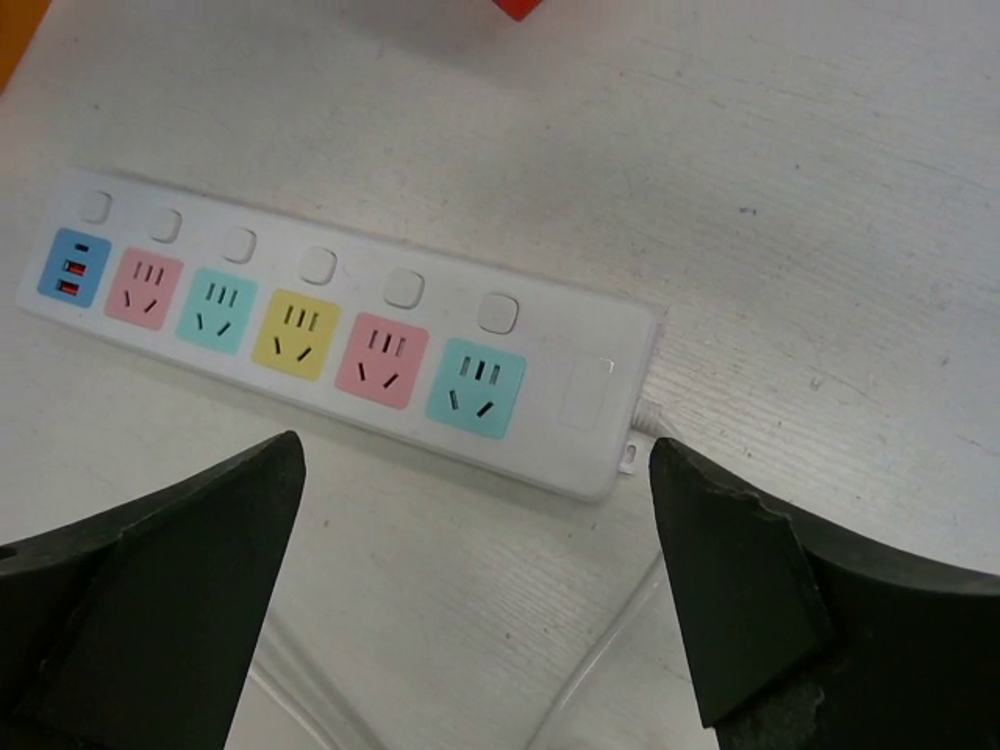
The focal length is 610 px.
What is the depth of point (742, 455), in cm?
24.7
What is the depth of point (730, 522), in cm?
9.9
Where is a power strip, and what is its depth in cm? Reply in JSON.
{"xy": [344, 336], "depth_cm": 25.8}
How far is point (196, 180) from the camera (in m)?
0.320
